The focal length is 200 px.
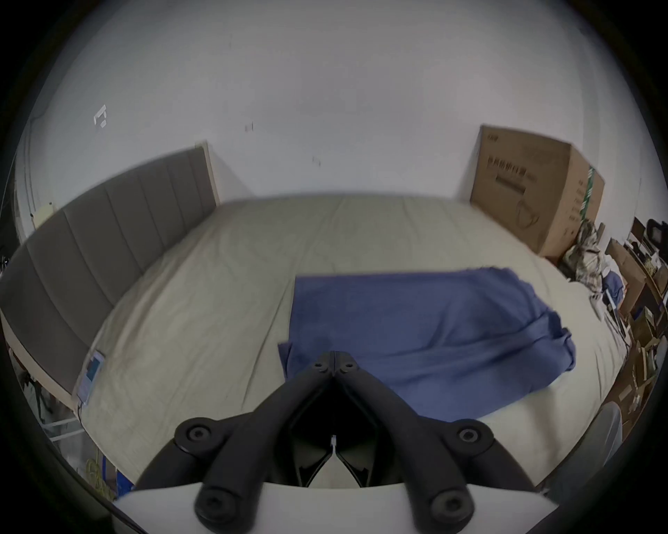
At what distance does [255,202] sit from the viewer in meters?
0.94

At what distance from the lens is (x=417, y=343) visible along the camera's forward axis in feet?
0.98

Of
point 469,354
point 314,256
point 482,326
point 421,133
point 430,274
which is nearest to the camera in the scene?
point 469,354

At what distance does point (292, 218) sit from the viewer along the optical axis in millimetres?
719

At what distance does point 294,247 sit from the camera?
548 millimetres

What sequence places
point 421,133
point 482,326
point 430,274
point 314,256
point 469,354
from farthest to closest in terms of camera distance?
1. point 421,133
2. point 314,256
3. point 430,274
4. point 482,326
5. point 469,354

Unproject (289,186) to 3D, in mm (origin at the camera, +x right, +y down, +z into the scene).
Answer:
(-238, -437, 982)

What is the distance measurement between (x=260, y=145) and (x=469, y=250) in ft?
3.39

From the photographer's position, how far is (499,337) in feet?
0.92

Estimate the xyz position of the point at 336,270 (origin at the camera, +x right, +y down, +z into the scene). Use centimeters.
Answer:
(0.4, 0.7, 46.0)

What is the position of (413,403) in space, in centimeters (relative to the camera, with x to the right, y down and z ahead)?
(11.1, 19.1, 22.1)

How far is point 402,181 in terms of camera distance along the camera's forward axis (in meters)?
0.96

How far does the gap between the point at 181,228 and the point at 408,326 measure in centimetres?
90.5

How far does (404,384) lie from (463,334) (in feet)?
0.51

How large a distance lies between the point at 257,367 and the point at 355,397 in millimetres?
262

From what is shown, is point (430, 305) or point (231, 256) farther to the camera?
point (231, 256)

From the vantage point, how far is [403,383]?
0.808 ft

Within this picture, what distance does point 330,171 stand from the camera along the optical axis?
3.077ft

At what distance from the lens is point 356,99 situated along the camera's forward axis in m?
0.70

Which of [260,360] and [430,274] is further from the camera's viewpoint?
[430,274]

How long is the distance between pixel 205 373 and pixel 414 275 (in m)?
0.47

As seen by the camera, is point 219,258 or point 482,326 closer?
point 482,326

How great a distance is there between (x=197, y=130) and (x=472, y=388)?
1450 mm
